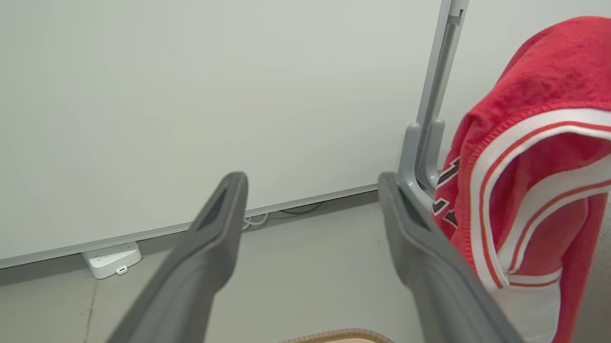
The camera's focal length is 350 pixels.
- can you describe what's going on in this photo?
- two dark grey gripper fingers reach into view in front of a big, plain whitish panel. on the right, a piece of red fabric with white striped trim hangs near a grey metal post. a small white box and some cable can be seen low down by the panel's bottom edge.
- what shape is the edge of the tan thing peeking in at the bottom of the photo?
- a rounded curve
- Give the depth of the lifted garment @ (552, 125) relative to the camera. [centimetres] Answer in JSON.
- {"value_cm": 17.6}
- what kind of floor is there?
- it's a plain, smooth grey floor.
